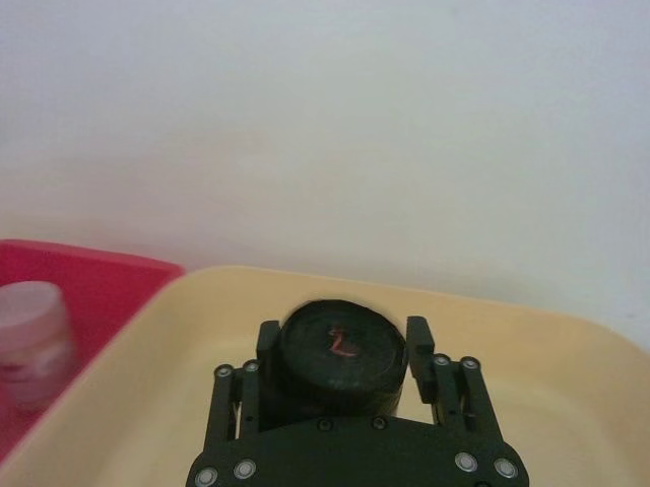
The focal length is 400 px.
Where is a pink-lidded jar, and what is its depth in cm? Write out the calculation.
Pixel: (37, 347)
Edges: (38, 281), (38, 408)
Span in the image = 408 − 281 = 127 px
Actual span ≈ 9.0 cm
Distance = focal length × actual span ÷ span in the image = 400 × 9.0 ÷ 127 = 28.3 cm
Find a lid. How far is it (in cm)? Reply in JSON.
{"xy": [33, 308], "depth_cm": 26.2}
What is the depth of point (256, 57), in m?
0.321
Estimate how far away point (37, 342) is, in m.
0.259
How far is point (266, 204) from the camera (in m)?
0.380
